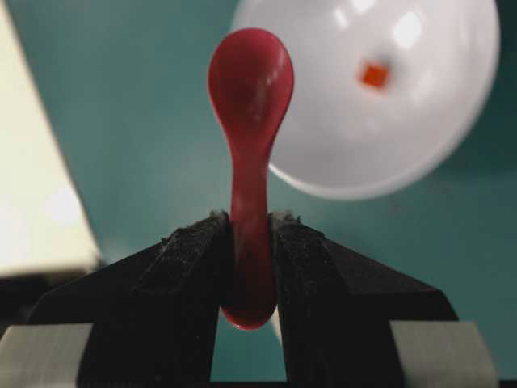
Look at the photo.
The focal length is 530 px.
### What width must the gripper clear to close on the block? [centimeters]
1.5 cm

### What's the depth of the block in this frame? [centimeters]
30.5 cm

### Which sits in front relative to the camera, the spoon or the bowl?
The spoon

